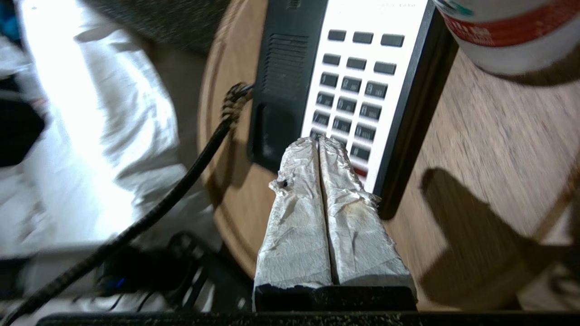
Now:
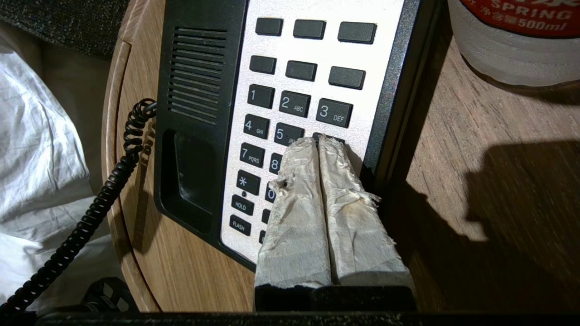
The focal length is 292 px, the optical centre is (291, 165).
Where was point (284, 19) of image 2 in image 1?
[347, 31]
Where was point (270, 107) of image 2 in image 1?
[334, 87]
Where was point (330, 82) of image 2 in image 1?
[374, 70]
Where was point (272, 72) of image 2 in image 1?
[337, 64]
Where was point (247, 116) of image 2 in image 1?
[319, 93]
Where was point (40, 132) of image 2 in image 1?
[147, 111]
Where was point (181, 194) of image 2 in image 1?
[265, 150]
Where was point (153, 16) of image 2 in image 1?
[244, 23]
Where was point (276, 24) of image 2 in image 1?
[341, 33]
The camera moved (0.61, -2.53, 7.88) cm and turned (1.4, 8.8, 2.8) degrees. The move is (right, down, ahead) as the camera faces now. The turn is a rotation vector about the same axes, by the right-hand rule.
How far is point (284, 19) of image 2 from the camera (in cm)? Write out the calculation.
Match in image 1: (347, 31)
Lens distortion: small
With the camera's turn undone = (347, 31) rotated by (-1.4, -8.8, -2.8) degrees = (295, 40)
Parallax in y = 40 - 19 = 21 px
Pixels from centre = 40 - 165 = -125 px
Depth = (focal length × move down - pixels from centre × move ahead) / parallax = (292 × (-2.53) - (-125) × 7.88) / 21 = (-738.76 - (-985)) / 21 = 246.24 / 21 = 11.7 cm
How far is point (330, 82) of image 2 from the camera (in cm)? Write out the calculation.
Match in image 1: (374, 70)
Lens distortion: small
With the camera's turn undone = (374, 70) rotated by (-1.4, -8.8, -2.8) degrees = (322, 78)
Parallax in x = 322 - 330 = -8 px, too small to triangulate
Estimated depth ≈ 11.8 cm
